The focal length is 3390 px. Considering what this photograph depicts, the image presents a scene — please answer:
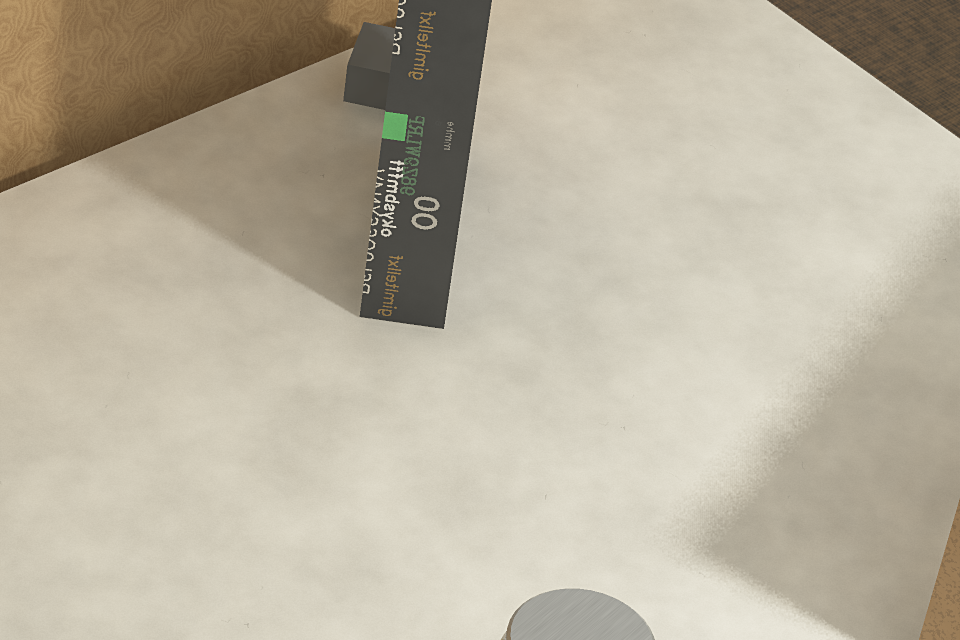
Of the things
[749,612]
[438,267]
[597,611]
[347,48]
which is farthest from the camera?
[347,48]

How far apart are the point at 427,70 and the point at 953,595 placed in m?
0.426

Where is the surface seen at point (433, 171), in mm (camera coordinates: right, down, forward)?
(-28, -88, 2007)

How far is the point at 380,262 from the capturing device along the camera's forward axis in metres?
2.055

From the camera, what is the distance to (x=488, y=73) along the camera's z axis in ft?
7.519

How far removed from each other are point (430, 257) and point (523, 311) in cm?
8.8

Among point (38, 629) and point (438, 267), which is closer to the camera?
point (38, 629)

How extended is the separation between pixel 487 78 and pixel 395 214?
28.2 centimetres

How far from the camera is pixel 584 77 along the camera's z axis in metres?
2.301

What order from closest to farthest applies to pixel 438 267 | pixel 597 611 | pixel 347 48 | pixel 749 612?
pixel 597 611, pixel 749 612, pixel 438 267, pixel 347 48

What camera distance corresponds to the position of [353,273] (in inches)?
83.31

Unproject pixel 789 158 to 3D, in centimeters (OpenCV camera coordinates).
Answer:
(20.6, -10.8, 225.9)

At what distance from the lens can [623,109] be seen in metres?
2.279

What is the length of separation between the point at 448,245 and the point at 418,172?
0.057 metres

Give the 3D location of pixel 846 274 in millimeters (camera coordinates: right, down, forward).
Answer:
(235, -29, 2173)

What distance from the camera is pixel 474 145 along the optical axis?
7.315 ft

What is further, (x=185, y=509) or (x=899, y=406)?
(x=899, y=406)

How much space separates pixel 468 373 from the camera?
81.00 inches

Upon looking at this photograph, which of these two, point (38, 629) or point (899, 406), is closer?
point (38, 629)

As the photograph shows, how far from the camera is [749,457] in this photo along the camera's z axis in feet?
6.660

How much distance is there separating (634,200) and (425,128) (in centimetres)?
25.8

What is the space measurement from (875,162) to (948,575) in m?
0.478

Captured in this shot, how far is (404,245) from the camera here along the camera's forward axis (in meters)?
2.045
